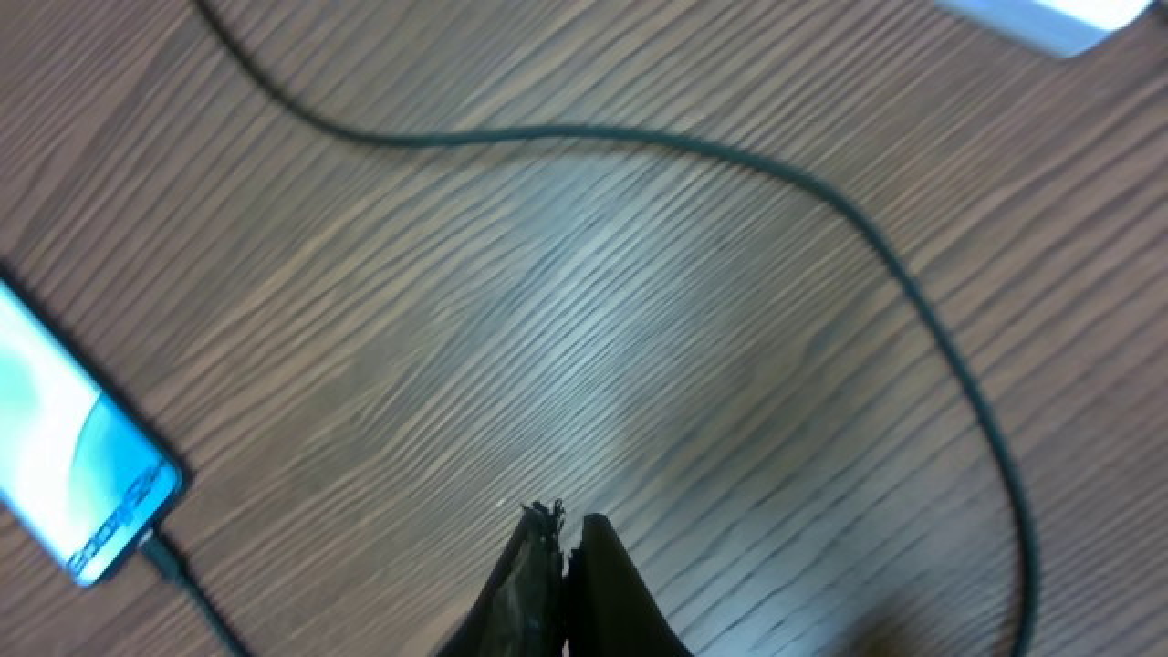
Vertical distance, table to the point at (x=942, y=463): 0.00 metres
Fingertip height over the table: 0.15 metres
